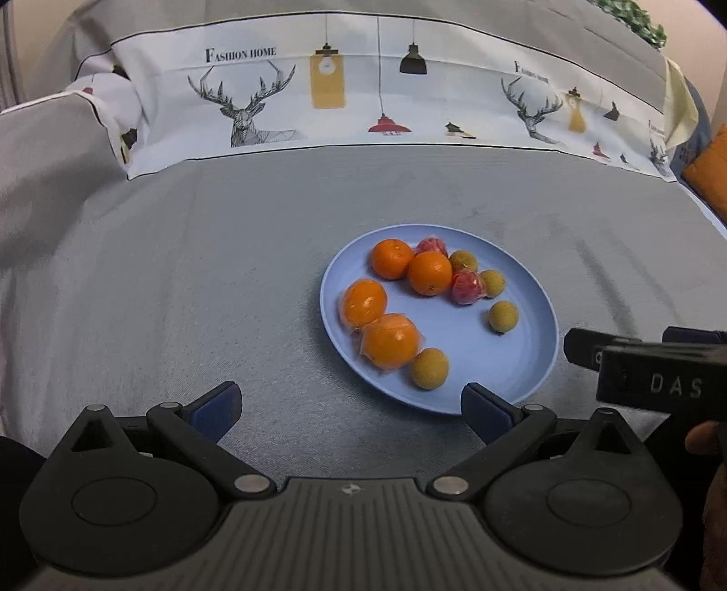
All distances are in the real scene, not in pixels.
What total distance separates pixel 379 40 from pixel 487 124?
0.922 feet

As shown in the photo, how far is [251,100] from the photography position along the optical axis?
501mm

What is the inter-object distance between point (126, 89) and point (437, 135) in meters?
0.56

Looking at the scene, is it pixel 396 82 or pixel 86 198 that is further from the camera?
pixel 396 82

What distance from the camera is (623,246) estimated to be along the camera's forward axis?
38.2 centimetres

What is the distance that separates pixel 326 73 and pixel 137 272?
47.4cm

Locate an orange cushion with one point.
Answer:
[709, 177]

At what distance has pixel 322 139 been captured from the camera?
50.8 centimetres

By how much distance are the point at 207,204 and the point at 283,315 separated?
0.661ft

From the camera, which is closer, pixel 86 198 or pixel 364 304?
pixel 364 304

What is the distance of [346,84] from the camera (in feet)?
1.73

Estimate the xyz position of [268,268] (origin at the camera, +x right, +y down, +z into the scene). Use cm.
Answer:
(-8.0, -3.3, 30.9)

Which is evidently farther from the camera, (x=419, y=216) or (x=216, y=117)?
(x=216, y=117)

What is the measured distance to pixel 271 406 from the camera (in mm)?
221

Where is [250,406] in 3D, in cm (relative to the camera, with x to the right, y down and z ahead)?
(-7.2, 7.0, 21.9)

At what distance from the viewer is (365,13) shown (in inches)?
17.70

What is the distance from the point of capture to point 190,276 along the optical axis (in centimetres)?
29.4

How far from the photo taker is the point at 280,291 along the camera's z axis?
29.1 cm

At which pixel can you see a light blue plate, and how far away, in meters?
(523, 355), 0.253 meters
